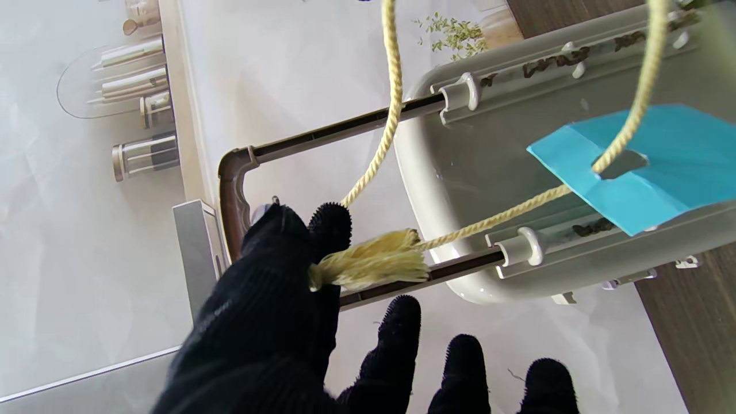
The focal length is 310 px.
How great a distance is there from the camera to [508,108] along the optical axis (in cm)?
20.8

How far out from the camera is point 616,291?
39.9 cm

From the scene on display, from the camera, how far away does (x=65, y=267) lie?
0.448 m

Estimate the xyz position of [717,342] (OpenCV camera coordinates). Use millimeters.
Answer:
(374, 123, 316)

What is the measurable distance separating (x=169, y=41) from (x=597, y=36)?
0.566 m

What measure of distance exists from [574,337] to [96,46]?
81.7 centimetres

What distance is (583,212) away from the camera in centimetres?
18.7

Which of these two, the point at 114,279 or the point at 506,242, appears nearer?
the point at 506,242

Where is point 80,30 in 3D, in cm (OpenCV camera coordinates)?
(-44.4, -31.1, 49.7)

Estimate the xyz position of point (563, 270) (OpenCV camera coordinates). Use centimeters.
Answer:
(13.1, 3.0, 19.9)

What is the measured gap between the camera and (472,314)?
0.394 meters

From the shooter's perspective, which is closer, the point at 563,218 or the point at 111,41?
the point at 563,218

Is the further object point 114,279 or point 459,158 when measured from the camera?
point 114,279

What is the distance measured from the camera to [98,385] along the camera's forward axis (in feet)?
1.323

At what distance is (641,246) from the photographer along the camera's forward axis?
7.44 inches

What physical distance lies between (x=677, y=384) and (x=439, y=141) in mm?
453

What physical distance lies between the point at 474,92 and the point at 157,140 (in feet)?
1.536

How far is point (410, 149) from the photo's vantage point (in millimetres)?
226

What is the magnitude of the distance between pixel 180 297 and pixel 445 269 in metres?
0.415

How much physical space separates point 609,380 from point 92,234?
2.373ft

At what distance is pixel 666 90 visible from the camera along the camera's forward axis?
7.85 inches
